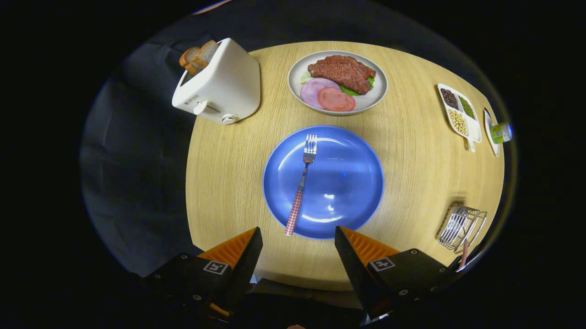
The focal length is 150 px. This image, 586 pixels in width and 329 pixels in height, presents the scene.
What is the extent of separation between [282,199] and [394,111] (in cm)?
30.1

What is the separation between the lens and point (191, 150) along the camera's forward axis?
37.7cm

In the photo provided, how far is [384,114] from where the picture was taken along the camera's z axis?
0.237m

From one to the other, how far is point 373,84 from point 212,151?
16.82 inches

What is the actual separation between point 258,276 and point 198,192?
332mm

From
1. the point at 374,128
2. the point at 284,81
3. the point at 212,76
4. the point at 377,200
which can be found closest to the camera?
the point at 212,76

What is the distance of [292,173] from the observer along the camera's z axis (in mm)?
277

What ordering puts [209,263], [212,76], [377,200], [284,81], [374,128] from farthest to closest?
[284,81]
[374,128]
[377,200]
[212,76]
[209,263]

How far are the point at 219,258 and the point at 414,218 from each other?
1.041 feet

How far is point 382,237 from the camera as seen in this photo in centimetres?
23.1

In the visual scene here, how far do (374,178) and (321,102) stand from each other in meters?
0.188

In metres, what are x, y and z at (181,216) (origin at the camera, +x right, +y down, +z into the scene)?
(-0.598, 0.274, 0.565)

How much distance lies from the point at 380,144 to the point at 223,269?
292mm

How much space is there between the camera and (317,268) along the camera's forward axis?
267mm

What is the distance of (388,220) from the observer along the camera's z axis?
23.0cm

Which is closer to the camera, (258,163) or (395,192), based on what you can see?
(395,192)

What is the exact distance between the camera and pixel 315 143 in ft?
0.867

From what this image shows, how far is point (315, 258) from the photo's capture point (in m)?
0.270

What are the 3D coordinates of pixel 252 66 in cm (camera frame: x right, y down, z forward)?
(-10.6, -28.2, 26.1)

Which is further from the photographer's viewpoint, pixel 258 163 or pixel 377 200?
pixel 258 163

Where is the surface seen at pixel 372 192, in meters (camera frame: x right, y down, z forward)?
(0.127, 0.043, 0.228)

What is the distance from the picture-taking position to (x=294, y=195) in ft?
0.907
